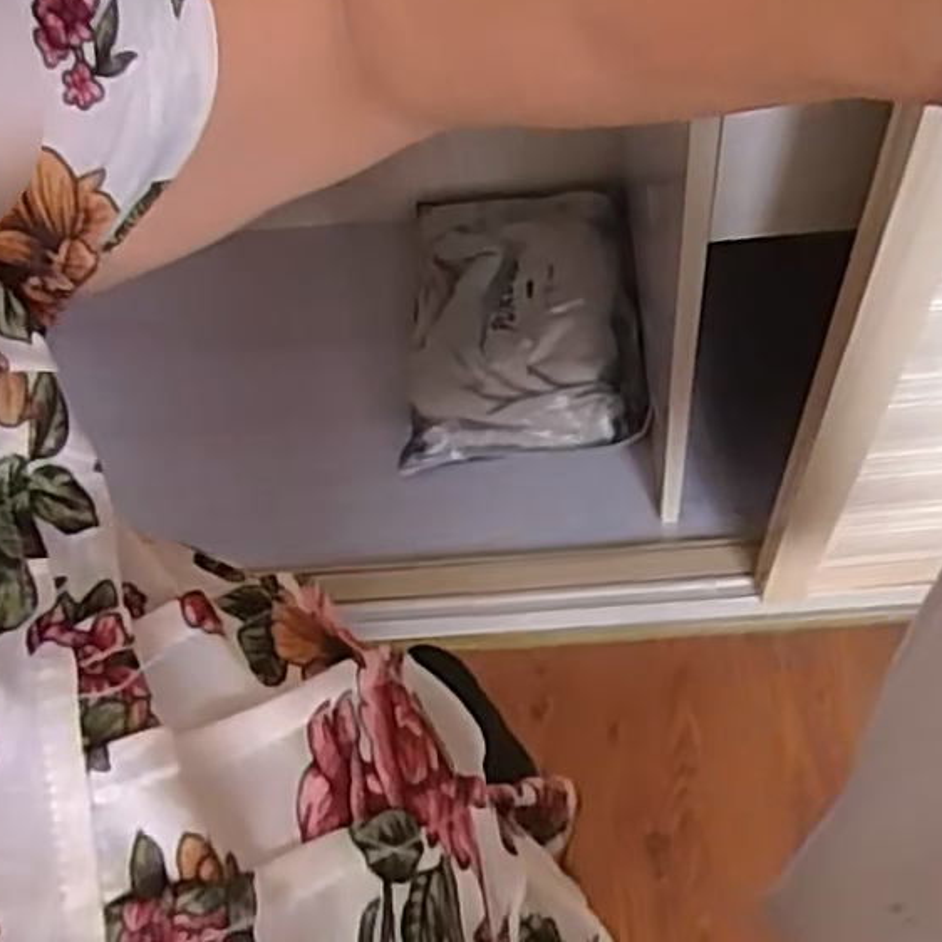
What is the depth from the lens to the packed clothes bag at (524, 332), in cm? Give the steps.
Edges: (524, 194), (524, 451)
True size across the line of sight ≈ 33.0 cm
Size in the image = 451 − 194 = 257 px
Focal length ≈ 1020 px
Depth = focal length × true size ÷ size in the image = 1020 × 33.0 ÷ 257 = 131.0 cm
